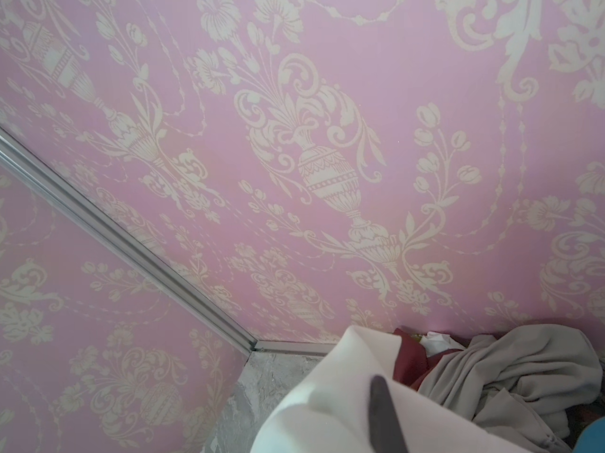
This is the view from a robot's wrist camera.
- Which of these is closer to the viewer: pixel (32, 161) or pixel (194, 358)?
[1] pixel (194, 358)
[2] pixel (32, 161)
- 2
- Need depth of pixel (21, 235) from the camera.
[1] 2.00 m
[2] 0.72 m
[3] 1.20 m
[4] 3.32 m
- 2
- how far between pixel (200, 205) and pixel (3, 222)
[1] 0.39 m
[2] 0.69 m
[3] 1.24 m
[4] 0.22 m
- 1
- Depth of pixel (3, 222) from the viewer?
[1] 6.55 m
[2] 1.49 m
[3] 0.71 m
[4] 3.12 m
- 3
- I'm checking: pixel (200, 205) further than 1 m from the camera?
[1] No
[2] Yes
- 1
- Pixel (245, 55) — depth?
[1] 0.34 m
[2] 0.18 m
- 1
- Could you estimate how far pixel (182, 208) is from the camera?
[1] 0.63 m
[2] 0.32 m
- 1
